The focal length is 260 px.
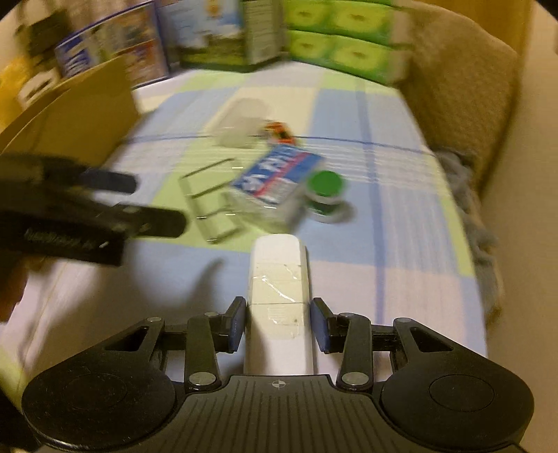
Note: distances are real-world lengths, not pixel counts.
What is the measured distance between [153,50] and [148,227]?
0.581 metres

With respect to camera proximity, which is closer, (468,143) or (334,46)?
(334,46)

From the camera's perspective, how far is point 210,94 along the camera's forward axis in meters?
0.414

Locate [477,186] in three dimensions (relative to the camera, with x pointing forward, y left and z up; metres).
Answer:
(0.727, -0.726, 0.195)

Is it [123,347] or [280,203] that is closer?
[123,347]

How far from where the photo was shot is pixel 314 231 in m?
0.216

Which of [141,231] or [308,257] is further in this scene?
[308,257]

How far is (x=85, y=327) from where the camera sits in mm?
169

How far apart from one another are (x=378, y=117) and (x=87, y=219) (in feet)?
1.222

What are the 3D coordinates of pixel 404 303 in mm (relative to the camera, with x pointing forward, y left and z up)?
(171, -92, -46)

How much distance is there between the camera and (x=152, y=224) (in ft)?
0.456

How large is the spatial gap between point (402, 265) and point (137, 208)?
0.190 metres

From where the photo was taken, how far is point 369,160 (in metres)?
0.270

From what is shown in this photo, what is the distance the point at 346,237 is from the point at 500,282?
60.1 centimetres

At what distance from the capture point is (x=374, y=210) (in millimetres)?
226

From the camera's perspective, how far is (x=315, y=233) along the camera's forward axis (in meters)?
0.214

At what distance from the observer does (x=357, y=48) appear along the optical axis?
0.383 metres
